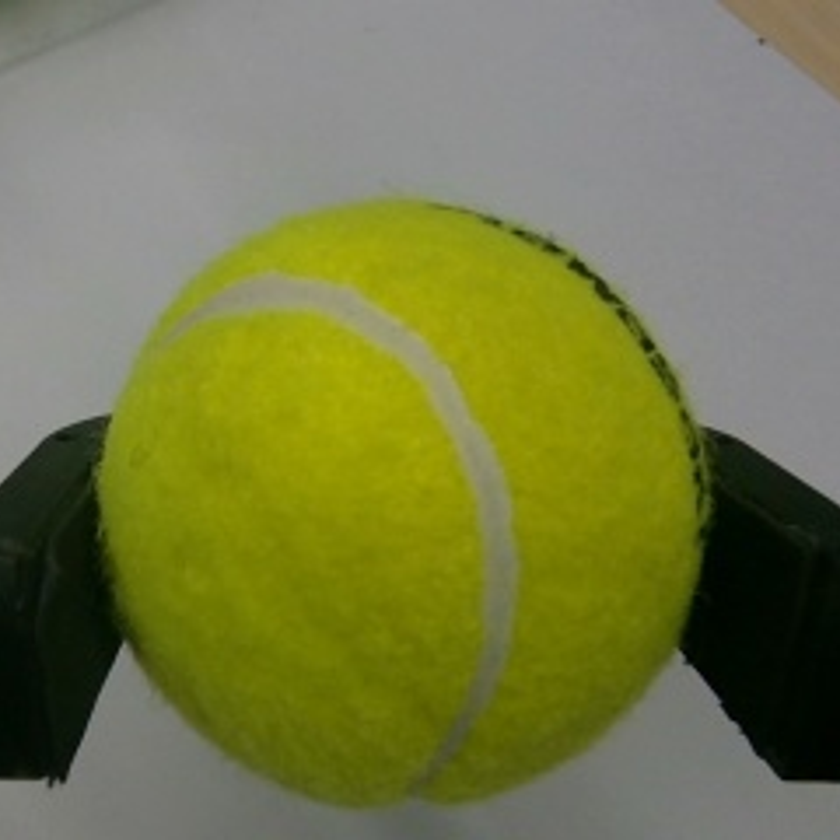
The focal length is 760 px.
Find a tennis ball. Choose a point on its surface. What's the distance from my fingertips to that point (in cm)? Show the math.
Where the fingertips would meet: at (381, 463), depth ≈ 11.2 cm
Tennis ball: at (400, 488), depth ≈ 6.2 cm
Forward = object depth − fingertip depth = 6.2 − 11.2 = -5.0 cm
Right of the fingertips ≈ -0.2 cm
Down from the fingertips ≈ -0.1 cm
Total distance = √(forward² + right² + down²) = √((-5.0)² + (-0.2)² + (-0.1)²) = 5.0 cm
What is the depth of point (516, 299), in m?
0.067
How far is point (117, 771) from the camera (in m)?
0.170
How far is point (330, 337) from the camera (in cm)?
6.5
